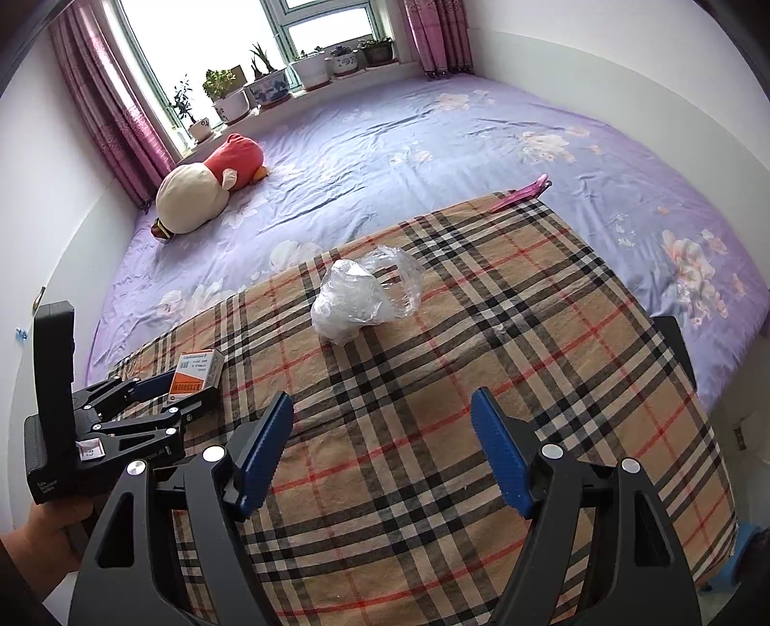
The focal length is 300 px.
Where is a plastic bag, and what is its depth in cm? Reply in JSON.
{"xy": [351, 301], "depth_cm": 17.3}
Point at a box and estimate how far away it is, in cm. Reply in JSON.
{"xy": [198, 370], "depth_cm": 20.9}
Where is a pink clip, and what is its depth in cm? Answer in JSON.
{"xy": [533, 189], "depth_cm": 25.4}
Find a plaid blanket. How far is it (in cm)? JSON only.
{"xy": [383, 520], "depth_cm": 13.5}
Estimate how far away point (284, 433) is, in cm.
10.2
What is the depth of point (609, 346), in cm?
15.4
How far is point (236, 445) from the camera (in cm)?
8.1
